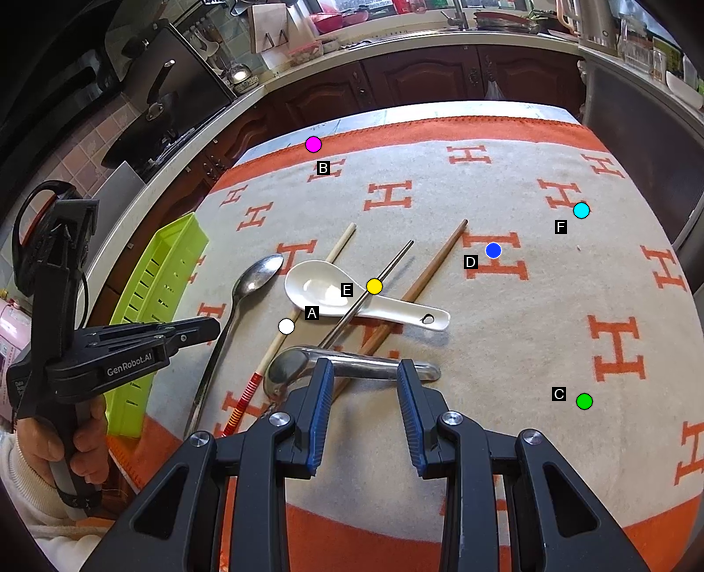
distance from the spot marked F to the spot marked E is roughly 20.3 cm
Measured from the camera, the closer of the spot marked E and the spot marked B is the spot marked E.
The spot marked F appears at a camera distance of 17.3 cm.
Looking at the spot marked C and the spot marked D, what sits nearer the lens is the spot marked C.
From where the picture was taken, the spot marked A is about 20.1 cm away.
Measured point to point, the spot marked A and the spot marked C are 21.4 cm apart.
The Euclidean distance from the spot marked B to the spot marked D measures 34.3 cm.
